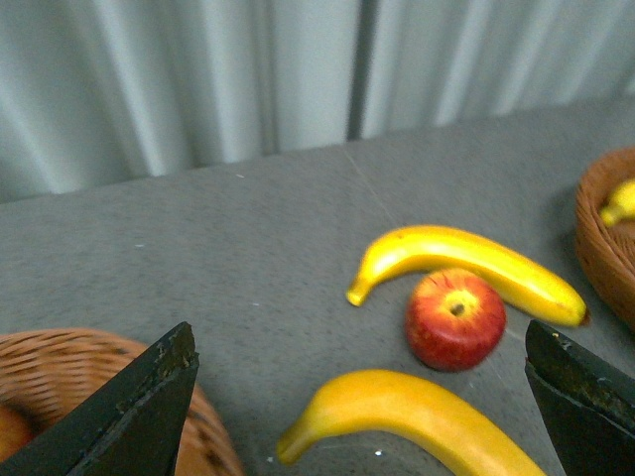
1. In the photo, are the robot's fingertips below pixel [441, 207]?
Yes
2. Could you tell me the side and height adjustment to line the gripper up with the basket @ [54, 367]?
Left: 16.2 cm and down: 10.7 cm
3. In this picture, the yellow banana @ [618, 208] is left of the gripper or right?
Right
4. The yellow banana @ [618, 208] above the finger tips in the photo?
Yes
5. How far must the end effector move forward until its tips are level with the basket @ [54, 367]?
Approximately 8.5 cm
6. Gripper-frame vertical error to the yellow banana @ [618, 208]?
Down: 9.1 cm
